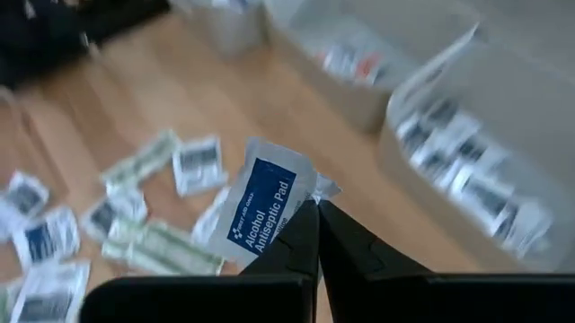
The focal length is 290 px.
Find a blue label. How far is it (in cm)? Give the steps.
Position in the image: (266, 194)
Edges: (245, 248), (277, 165)
Size in pixels = √((277 - 245)² + (248 - 165)²) = 89 px
Actual size ≈ 3.6 cm
Distance = focal length × actual size / size in pixels = 290 × 3.6 / 89 = 11.7 cm
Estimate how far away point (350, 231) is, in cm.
7.8
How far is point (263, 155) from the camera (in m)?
0.119
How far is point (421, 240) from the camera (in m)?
0.262
